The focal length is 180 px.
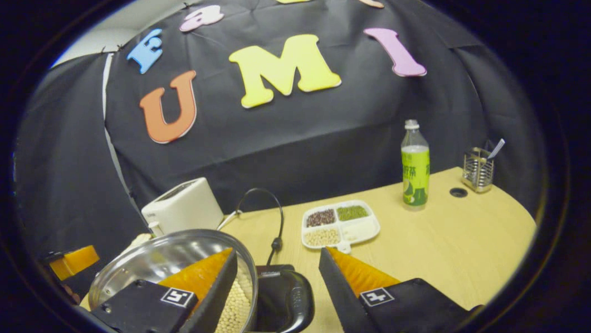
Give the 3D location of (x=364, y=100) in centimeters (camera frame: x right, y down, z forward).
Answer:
(24.7, -26.5, 56.4)

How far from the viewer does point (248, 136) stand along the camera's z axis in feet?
1.968

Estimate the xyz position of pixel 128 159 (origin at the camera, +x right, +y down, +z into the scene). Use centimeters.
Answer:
(-76.1, -6.1, 56.2)

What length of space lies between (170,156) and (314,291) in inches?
27.73

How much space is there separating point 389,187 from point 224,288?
0.520 m

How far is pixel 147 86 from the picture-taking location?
49.4 centimetres

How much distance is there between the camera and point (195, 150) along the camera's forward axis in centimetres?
60.1

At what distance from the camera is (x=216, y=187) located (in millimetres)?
633

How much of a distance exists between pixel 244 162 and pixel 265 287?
0.498m

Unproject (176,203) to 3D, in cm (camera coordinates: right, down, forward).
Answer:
(-25.6, 8.6, 31.8)

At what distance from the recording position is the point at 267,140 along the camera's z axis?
1.974ft

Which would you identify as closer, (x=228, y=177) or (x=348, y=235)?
(x=348, y=235)

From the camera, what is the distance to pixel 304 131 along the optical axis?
593 mm

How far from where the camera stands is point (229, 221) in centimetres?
49.3

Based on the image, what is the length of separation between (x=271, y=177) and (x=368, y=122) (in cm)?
40.7

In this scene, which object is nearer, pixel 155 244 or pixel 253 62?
pixel 155 244

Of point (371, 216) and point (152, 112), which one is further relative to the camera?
point (152, 112)

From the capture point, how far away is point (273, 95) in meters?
0.572

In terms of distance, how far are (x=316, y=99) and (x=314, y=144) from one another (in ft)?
0.590

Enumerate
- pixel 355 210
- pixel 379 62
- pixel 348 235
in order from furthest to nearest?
pixel 379 62
pixel 355 210
pixel 348 235

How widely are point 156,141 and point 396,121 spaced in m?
0.928

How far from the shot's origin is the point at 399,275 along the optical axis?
18.8 centimetres

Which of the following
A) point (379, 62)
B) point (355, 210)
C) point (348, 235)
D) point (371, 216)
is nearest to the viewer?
point (348, 235)
